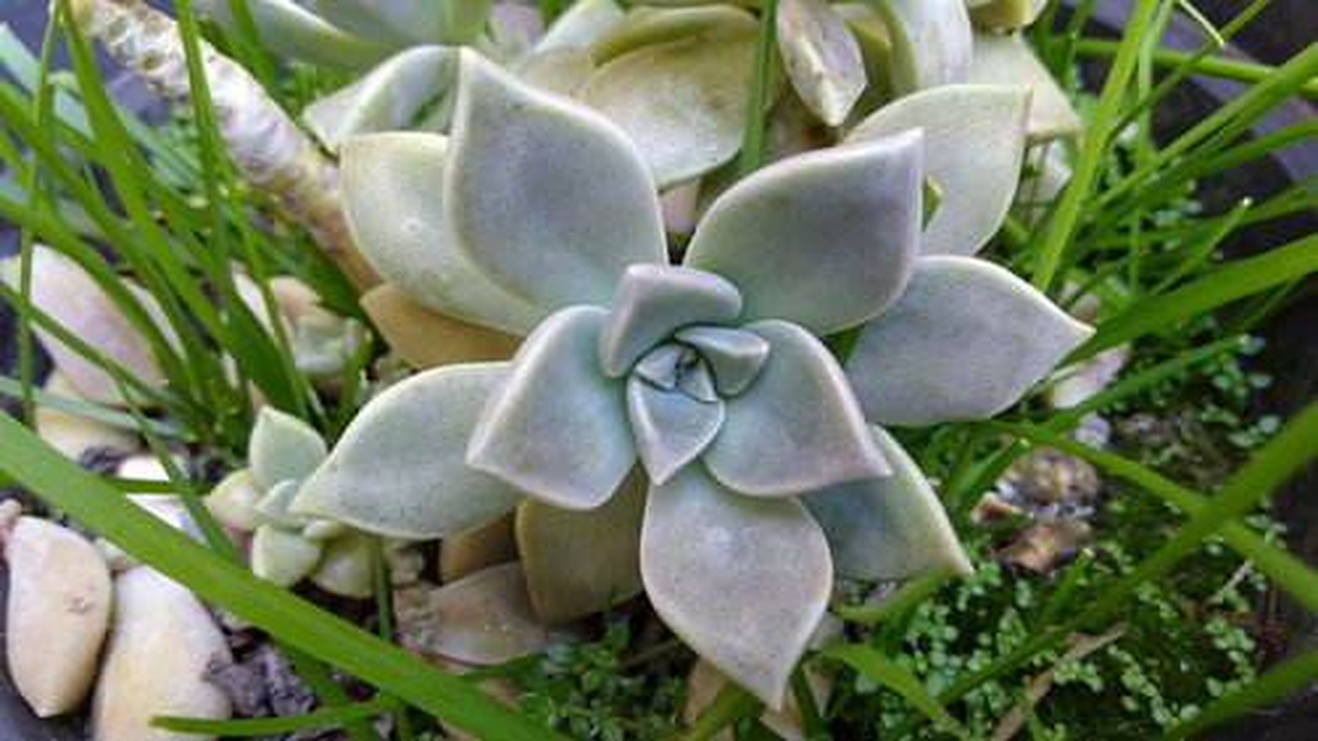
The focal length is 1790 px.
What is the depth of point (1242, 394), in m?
0.34
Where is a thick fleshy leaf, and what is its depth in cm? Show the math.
Location: (546, 191)
Endpoints: (459, 72), (615, 288)
Apparent size = √((615 - 459)² + (288 - 72)²) = 266 px
True size ≈ 3.6 cm
Depth = focal length × true size / apparent size = 1790 × 3.6 / 266 = 24.2 cm
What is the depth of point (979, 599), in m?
0.30
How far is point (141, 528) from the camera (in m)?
0.23
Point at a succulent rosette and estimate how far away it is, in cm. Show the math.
Location: (689, 362)
Endpoints: (365, 410), (1084, 330)
Apparent size = √((1084 - 365)² + (410 - 330)²) = 723 px
True size ≈ 9.9 cm
Depth = focal length × true size / apparent size = 1790 × 9.9 / 723 = 24.5 cm
